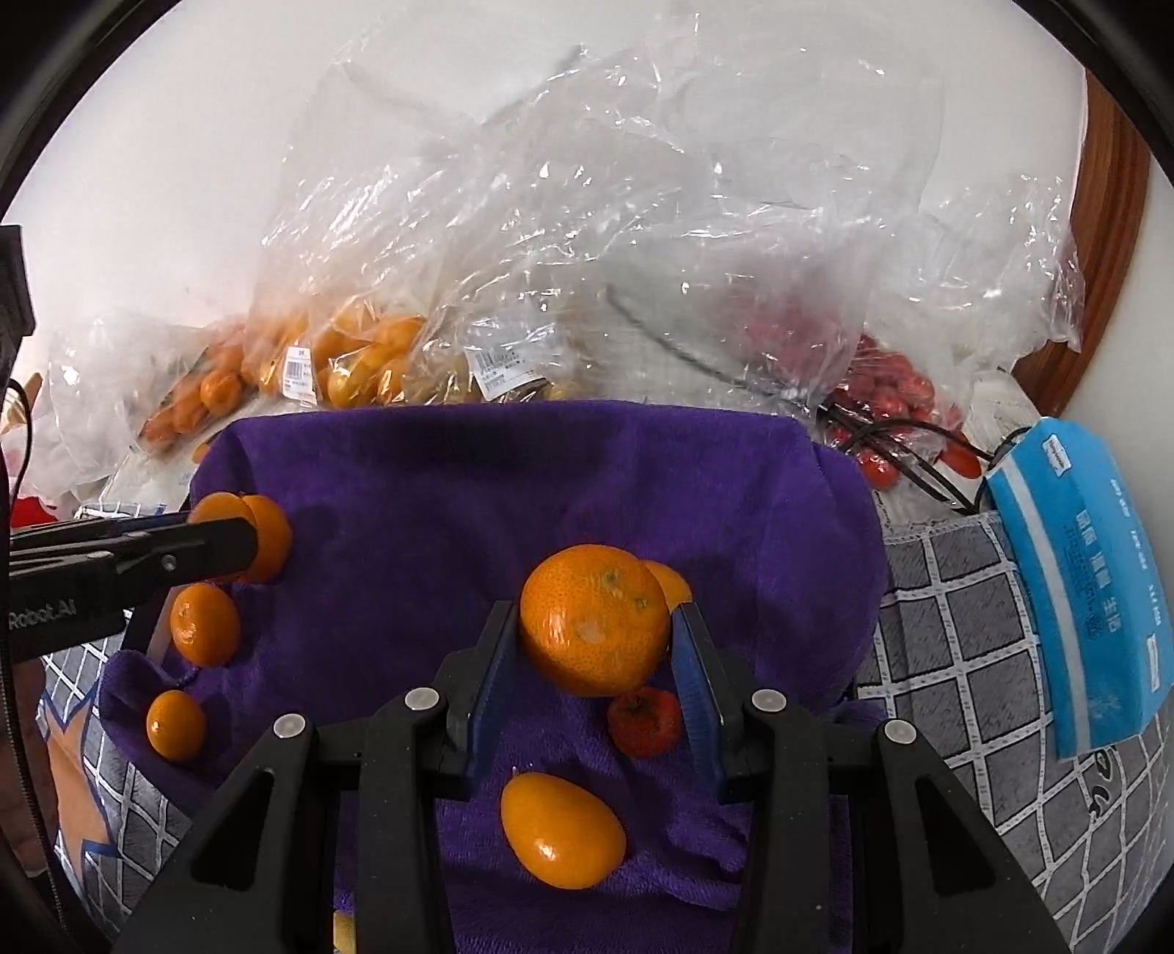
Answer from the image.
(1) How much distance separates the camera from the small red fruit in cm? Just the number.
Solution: 12.6
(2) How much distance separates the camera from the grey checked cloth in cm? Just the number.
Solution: 14.1
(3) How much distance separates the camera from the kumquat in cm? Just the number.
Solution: 10.1
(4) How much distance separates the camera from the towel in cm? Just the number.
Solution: 19.7
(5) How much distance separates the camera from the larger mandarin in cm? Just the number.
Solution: 10.4
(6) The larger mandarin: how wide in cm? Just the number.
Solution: 3.7
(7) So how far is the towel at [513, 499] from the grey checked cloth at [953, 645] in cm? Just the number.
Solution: 20.7
